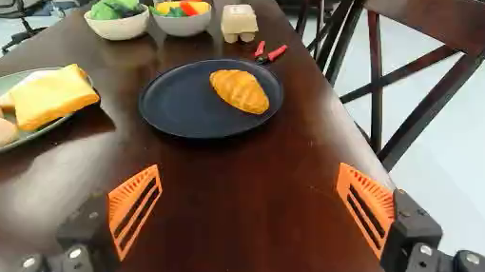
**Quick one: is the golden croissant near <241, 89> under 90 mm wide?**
yes

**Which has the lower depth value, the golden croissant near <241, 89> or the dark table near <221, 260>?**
dark table

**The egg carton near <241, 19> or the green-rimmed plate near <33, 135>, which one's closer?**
green-rimmed plate

